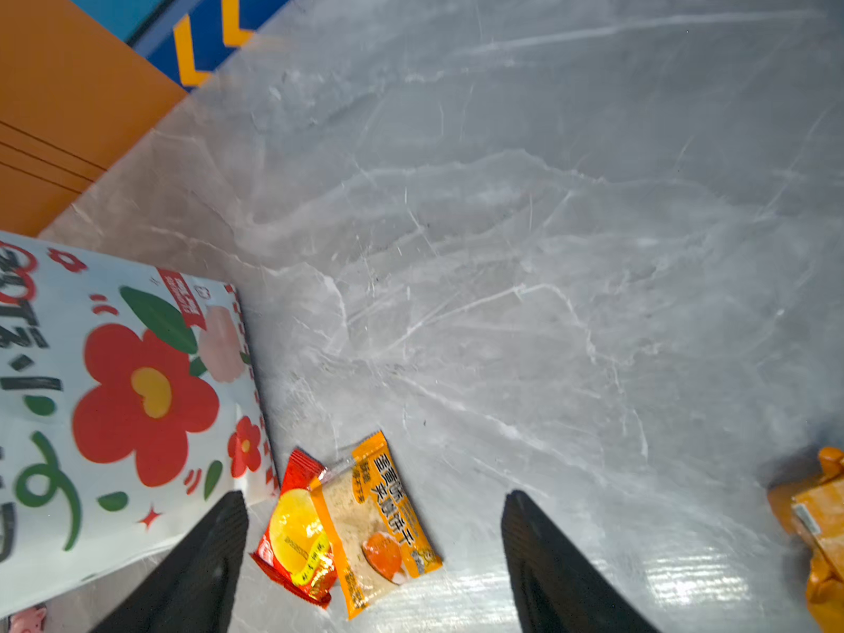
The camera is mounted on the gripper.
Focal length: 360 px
Operator: 0.049 m wide hole, the orange packet @ [383, 552] pass or not
Robot: No.
Operator: I'd like the distance from the camera to the orange packet @ [383, 552]. Give it in meters. Tell me briefly.
Robot: Roughly 0.265 m.
